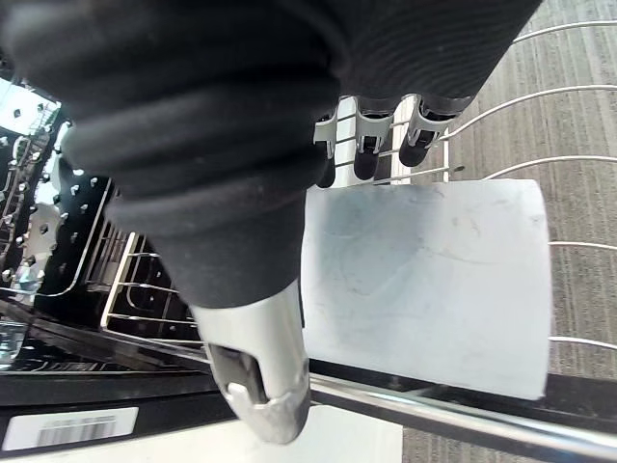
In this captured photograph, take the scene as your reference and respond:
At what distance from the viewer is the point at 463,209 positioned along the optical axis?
102mm

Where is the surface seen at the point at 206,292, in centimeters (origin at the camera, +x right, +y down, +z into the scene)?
(-1.9, 1.0, 6.0)

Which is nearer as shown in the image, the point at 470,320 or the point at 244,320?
the point at 244,320

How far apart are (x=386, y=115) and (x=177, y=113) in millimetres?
97

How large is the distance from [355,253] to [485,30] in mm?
77

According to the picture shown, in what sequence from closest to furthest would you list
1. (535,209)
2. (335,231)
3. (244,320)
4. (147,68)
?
(147,68)
(244,320)
(535,209)
(335,231)

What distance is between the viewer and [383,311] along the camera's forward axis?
10.7 cm

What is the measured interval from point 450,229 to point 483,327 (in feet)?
0.113

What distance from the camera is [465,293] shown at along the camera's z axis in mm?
96

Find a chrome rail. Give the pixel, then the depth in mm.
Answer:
[434,406], 78 mm

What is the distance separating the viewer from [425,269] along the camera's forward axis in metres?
0.106

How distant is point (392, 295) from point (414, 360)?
23mm

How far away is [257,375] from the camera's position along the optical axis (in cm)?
6.9

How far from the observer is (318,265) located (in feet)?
0.400

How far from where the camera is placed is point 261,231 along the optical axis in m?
0.057

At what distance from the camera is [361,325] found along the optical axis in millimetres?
107

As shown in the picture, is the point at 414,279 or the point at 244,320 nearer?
the point at 244,320

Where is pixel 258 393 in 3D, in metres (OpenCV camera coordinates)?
(-0.010, 0.036, 0.070)
